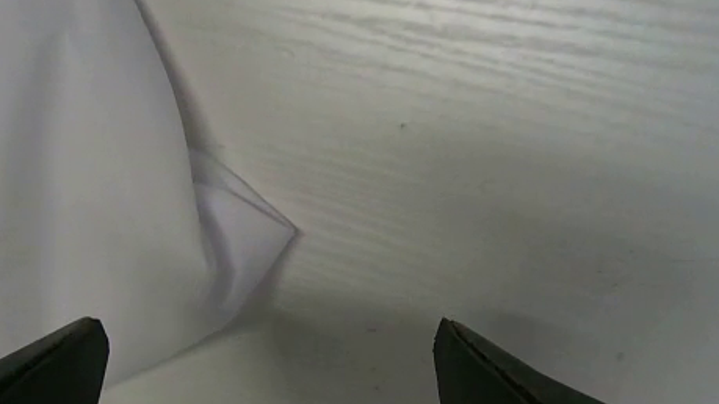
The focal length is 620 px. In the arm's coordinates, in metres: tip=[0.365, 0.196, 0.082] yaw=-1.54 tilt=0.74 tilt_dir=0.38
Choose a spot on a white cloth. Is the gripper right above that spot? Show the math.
White cloth: pixel (0, 187)
Spot straight below the gripper: (331, 282)
Offset right in the image ≈ -0.132 m
Offset up in the image ≈ 0.028 m
Image right, in the arm's axes = (cos(yaw), sin(yaw)) = (cos(-1.54), sin(-1.54)) = (0.031, -1.000)
Image up, in the arm's axes = (-sin(yaw), cos(yaw)) = (1.000, 0.031)
Move = offset right × image right + offset up × image up = -0.132 × (0.031, -1.000) + 0.028 × (1.000, 0.031) = (0.024, 0.133) m
New position = tip + move = (0.365, 0.196) + (0.024, 0.133) = (0.389, 0.329) m
Distance to move = √(0.024² + 0.133²) = 0.135 m
Lined up (within 0.02 m)? 0.135 ≥ 0.02, so no
